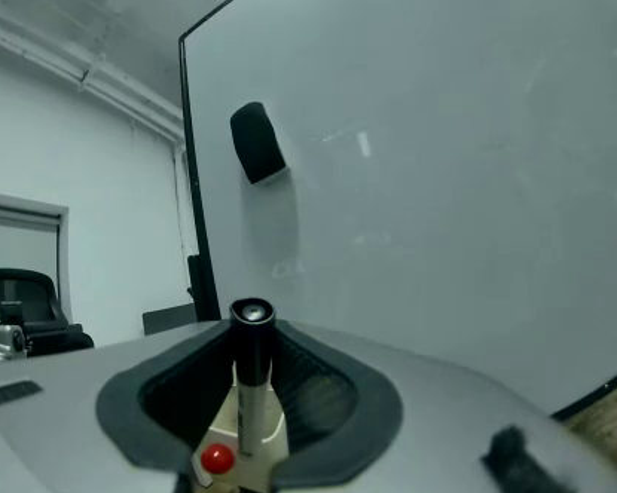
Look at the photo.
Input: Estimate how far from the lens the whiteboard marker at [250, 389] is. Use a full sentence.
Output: The distance between the lens and the whiteboard marker at [250, 389] is 106 millimetres.
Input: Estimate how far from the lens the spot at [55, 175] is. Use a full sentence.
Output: The distance between the lens and the spot at [55, 175] is 869 millimetres.
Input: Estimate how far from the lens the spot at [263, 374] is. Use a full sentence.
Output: The distance between the lens and the spot at [263, 374] is 104 millimetres.
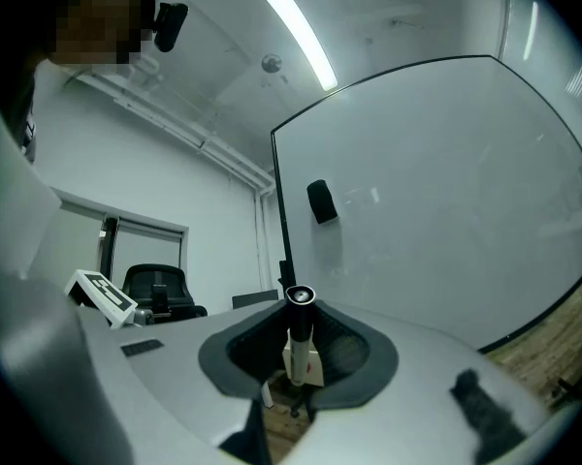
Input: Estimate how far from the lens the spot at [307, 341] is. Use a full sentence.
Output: The distance between the lens and the spot at [307, 341] is 99 millimetres.
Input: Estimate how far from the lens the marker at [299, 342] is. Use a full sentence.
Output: The distance between the lens and the marker at [299, 342] is 99 millimetres.
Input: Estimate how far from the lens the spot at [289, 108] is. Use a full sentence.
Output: The distance between the lens and the spot at [289, 108] is 2039 millimetres.
